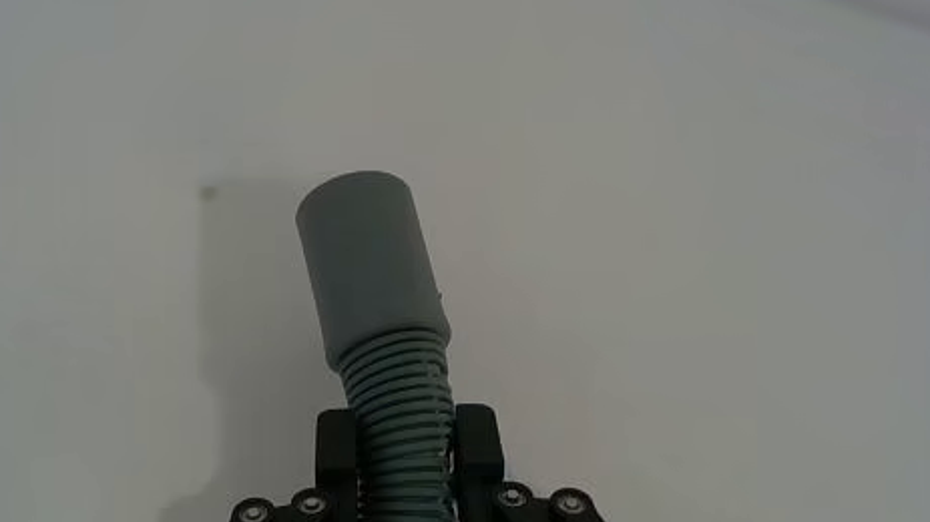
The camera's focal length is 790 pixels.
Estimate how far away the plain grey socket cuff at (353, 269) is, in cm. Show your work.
True span ≈ 2.6 cm
Edges: (311, 279), (426, 253)
Span in pixels = sqrt((426 - 311)^2 + (279 - 253)^2) = 118 px
Depth = focal length * true span / span in pixels = 790 * 2.6 / 118 = 17.4 cm
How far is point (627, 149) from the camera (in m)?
0.224
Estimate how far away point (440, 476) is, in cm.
16.0
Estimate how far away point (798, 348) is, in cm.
20.6
